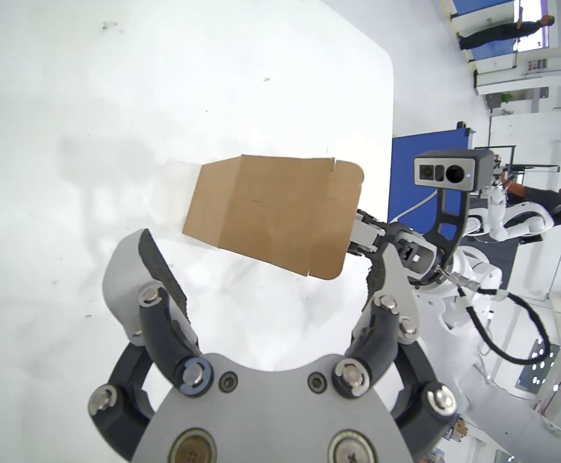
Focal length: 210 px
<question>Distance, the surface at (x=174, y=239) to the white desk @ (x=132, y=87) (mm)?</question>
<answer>Somewhere around 143 millimetres.</answer>
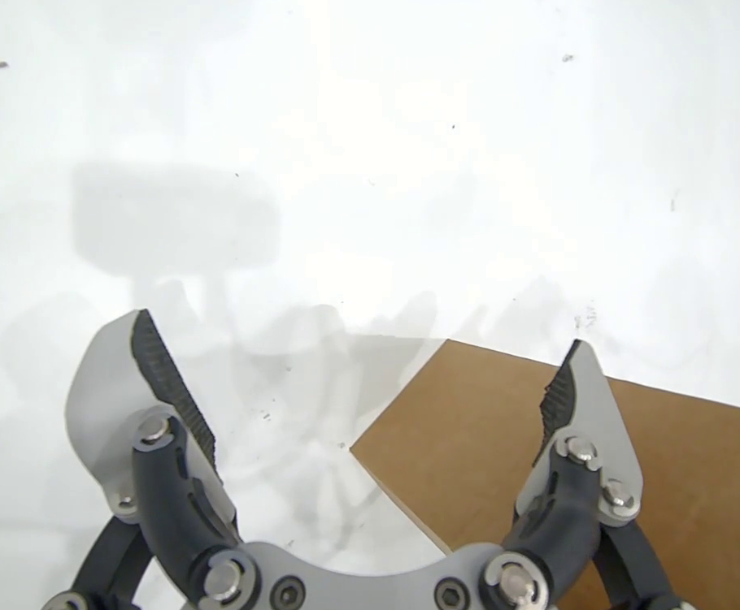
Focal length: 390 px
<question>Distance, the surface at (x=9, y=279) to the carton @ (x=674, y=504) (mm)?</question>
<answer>Somewhere around 203 millimetres.</answer>
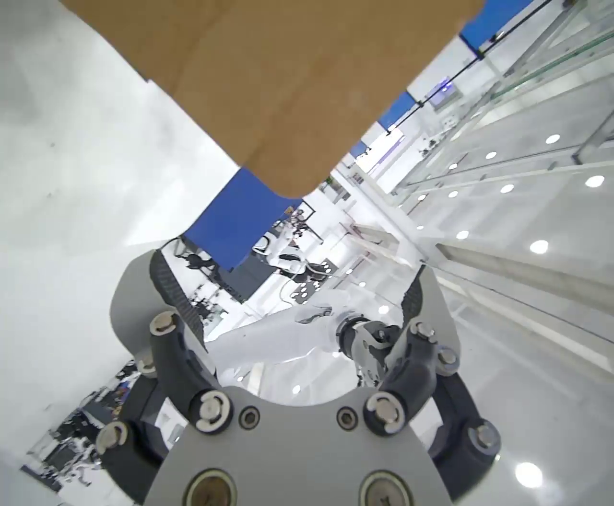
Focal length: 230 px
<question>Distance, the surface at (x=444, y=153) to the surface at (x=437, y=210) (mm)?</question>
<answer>Somewhere around 1719 millimetres.</answer>
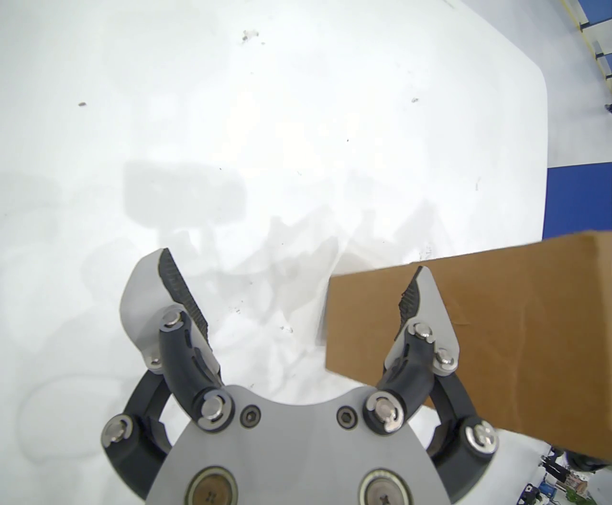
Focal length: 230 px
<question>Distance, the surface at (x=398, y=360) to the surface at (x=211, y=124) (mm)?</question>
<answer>Somewhere around 165 millimetres.</answer>
